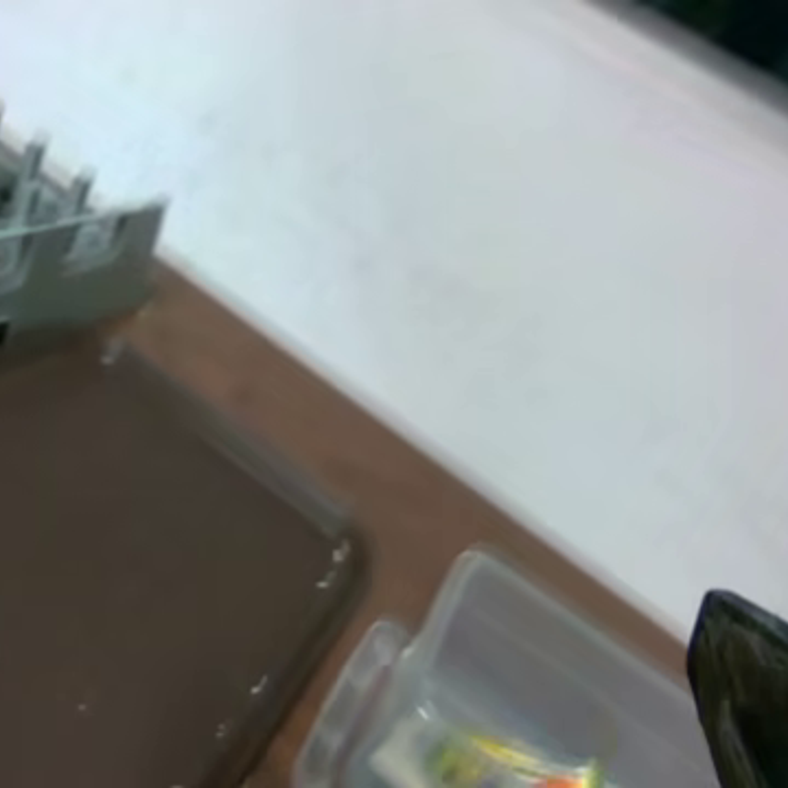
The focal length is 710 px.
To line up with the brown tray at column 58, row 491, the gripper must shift left.
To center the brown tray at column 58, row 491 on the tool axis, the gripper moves 17.0 cm to the left and 16.6 cm down.
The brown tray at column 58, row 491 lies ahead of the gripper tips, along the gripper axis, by 29.8 cm.
